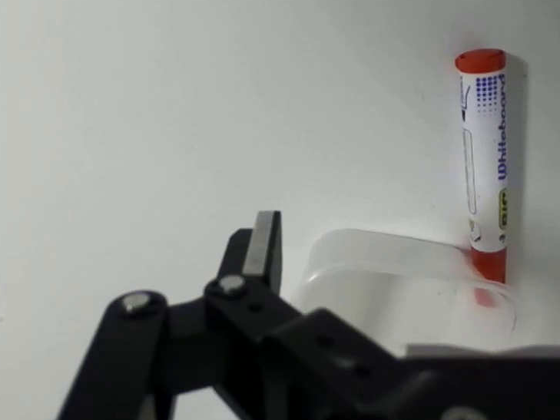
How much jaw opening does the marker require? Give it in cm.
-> 2 centimeters
